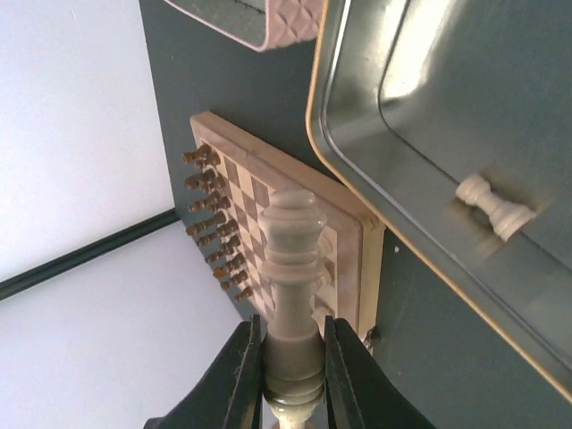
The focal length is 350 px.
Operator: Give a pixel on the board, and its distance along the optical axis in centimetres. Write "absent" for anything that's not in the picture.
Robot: (261, 199), 34.1 centimetres
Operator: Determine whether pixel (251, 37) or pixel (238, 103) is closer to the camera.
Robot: Pixel (251, 37).
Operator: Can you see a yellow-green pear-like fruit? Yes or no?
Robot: No.
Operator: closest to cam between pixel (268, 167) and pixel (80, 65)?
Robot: Pixel (268, 167).
